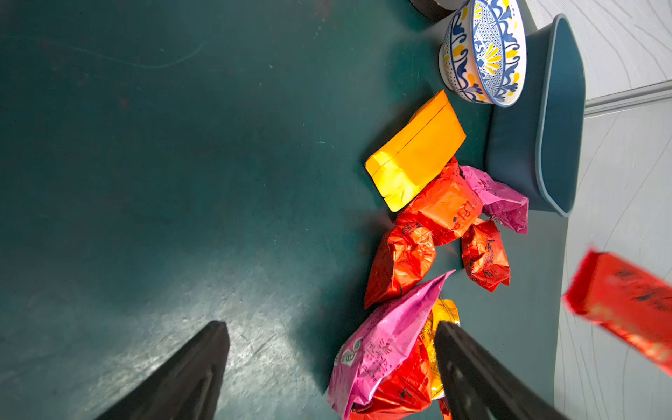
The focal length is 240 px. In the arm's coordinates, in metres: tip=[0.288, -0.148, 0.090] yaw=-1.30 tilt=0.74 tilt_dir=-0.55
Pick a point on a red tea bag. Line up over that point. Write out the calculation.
Red tea bag: pixel (484, 256)
Spot straight below the gripper: (267, 283)
Offset right in the image ≈ 0.243 m
Offset up in the image ≈ -0.003 m
Image right, in the arm's axes = (cos(yaw), sin(yaw)) = (cos(-1.30), sin(-1.30)) = (0.267, -0.964)
Image up, in the arm's axes = (-sin(yaw), cos(yaw)) = (0.964, 0.267)
Move = offset right × image right + offset up × image up = 0.243 × (0.267, -0.964) + (-0.003) × (0.964, 0.267) = (0.062, -0.235) m
New position = tip + move = (0.288, -0.148) + (0.062, -0.235) = (0.350, -0.383) m
Length of the move = √(0.062² + (-0.235)²) = 0.243 m
Lined up before moving (within 0.02 m)? 0.243 ≥ 0.02, so no
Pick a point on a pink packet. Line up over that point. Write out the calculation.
Pink packet: pixel (505, 203)
Spot straight below the gripper: (267, 283)
Offset right in the image ≈ 0.263 m
Offset up in the image ≈ 0.054 m
Image right, in the arm's axes = (cos(yaw), sin(yaw)) = (cos(-1.30), sin(-1.30)) = (0.267, -0.964)
Image up, in the arm's axes = (-sin(yaw), cos(yaw)) = (0.964, 0.267)
Move = offset right × image right + offset up × image up = 0.263 × (0.267, -0.964) + 0.054 × (0.964, 0.267) = (0.122, -0.239) m
New position = tip + move = (0.288, -0.148) + (0.122, -0.239) = (0.410, -0.387) m
Length of the move = √(0.122² + (-0.239)²) = 0.268 m
Lined up before moving (within 0.02 m)? 0.268 ≥ 0.02, so no
